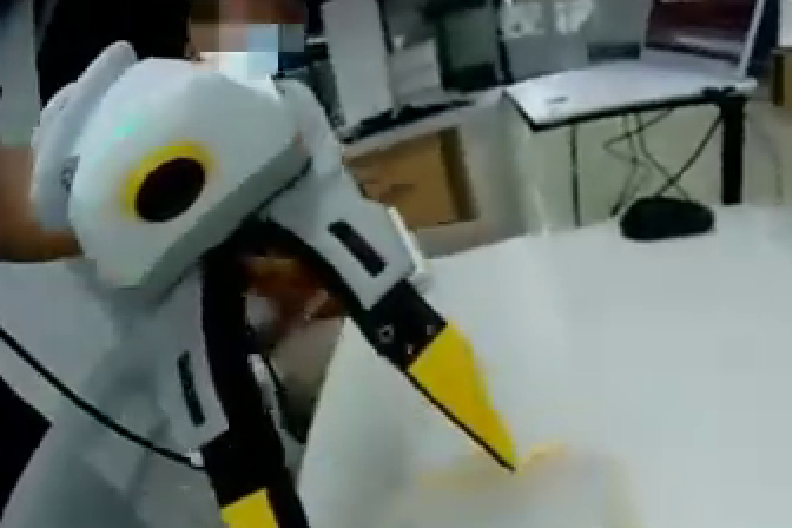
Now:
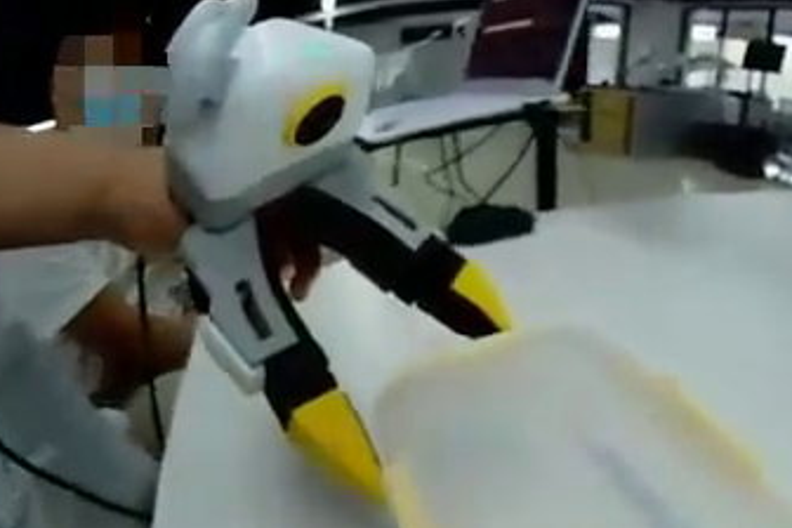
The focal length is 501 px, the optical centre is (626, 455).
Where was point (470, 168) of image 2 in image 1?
[653, 142]
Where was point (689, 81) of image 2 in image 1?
out of view
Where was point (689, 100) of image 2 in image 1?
out of view
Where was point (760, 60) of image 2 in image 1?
out of view
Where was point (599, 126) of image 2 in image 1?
out of view
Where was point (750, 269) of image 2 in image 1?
out of view
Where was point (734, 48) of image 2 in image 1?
out of view
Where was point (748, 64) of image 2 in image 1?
out of view
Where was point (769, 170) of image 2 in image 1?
out of view
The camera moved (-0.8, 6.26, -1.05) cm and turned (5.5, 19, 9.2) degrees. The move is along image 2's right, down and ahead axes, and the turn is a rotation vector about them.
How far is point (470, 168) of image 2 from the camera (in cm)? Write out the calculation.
In image 1: (653, 142)
Lens distortion: too large to triangulate
Depth ≈ 83.5 cm
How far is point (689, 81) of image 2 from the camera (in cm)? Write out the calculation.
In image 1: out of view, so can't triangulate
Depth ≈ 411.2 cm
